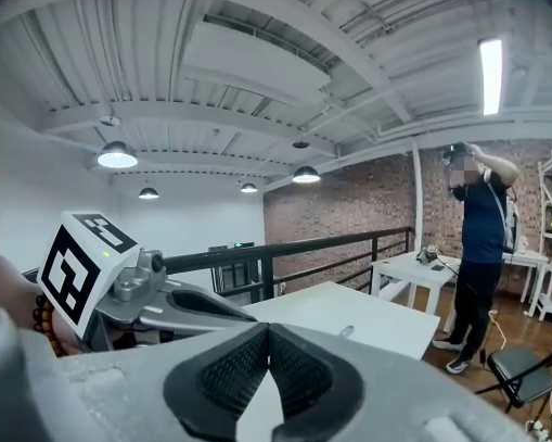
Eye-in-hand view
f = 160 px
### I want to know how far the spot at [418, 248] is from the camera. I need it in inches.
around 92.3 inches

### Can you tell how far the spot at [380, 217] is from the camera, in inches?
around 124.6 inches

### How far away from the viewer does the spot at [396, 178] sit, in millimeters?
around 2835 millimeters

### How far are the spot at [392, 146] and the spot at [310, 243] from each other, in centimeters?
around 307.3 centimeters

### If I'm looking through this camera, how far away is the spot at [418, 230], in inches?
around 93.0 inches

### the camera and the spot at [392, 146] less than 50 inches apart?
no

